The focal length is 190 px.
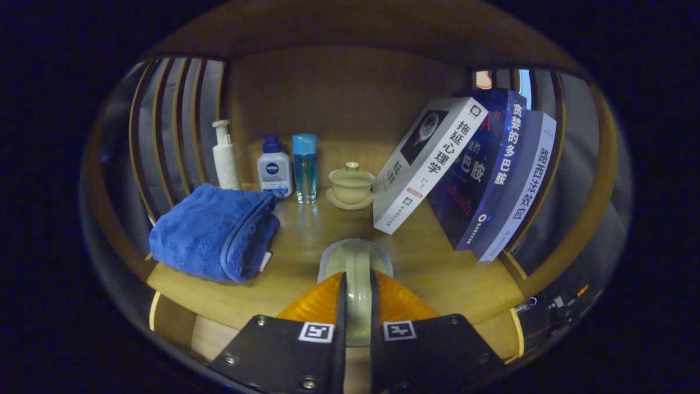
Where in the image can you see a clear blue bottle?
[304,168]

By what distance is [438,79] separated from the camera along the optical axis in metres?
0.291

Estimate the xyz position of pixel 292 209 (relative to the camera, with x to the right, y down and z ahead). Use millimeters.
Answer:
(-106, 25, 337)

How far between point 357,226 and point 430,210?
0.154 metres

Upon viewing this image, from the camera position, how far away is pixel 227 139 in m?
0.281

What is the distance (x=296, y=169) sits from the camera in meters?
0.316

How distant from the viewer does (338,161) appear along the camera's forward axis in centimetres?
39.5

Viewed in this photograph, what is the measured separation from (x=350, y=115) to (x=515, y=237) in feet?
1.247

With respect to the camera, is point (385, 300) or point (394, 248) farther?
point (394, 248)

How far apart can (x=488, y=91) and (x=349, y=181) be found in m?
0.269

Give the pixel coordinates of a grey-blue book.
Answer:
(523,188)

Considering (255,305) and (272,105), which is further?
(272,105)

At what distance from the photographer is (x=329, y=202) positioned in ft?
1.182

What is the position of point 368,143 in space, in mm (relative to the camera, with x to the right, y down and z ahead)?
(36, -126, 375)

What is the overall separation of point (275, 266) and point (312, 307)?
0.490 ft

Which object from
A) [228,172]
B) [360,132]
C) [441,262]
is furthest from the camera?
[360,132]

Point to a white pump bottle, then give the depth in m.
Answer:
(225, 160), 0.294 m

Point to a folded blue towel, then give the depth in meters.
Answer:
(215, 235), 0.169 meters

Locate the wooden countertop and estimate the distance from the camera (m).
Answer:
(448,275), 0.204 m

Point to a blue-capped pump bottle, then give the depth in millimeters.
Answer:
(274, 168), 327 millimeters

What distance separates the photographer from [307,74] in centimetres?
29.1

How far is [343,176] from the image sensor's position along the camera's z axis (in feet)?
1.046

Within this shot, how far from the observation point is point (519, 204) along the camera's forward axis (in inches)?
6.28
